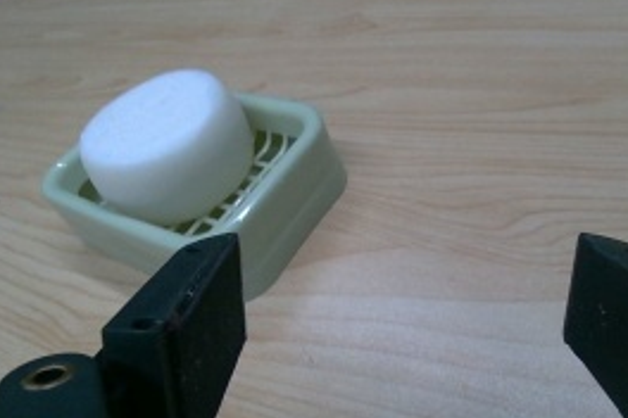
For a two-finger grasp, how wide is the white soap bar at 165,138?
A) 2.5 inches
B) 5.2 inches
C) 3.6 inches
A
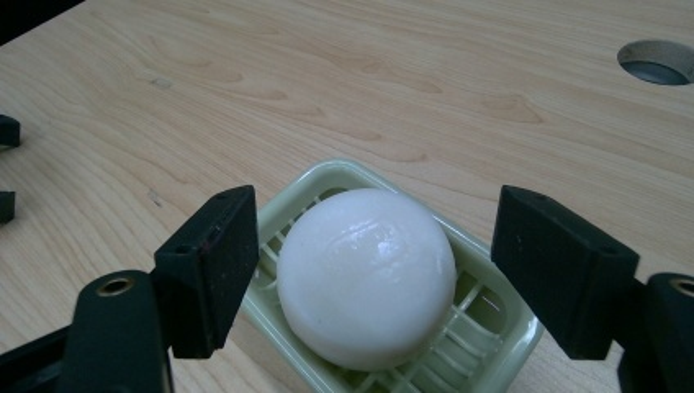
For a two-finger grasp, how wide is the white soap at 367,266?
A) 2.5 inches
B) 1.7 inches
A
